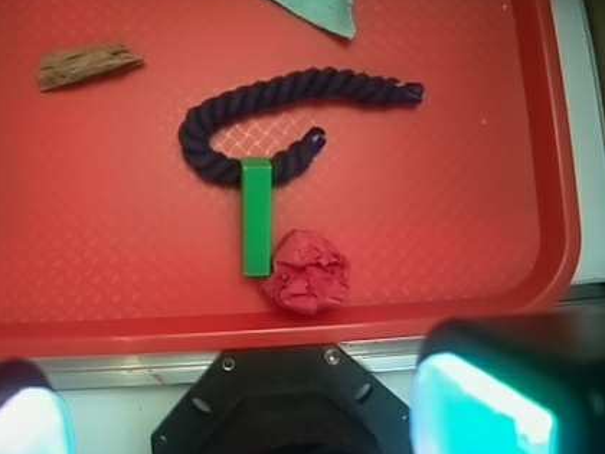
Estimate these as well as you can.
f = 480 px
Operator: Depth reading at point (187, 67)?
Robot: 28.8 cm
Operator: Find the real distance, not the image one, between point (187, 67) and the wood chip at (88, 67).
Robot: 6.0 cm
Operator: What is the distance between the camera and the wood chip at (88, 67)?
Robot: 27.0 cm
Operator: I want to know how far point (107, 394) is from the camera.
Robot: 27.4 cm
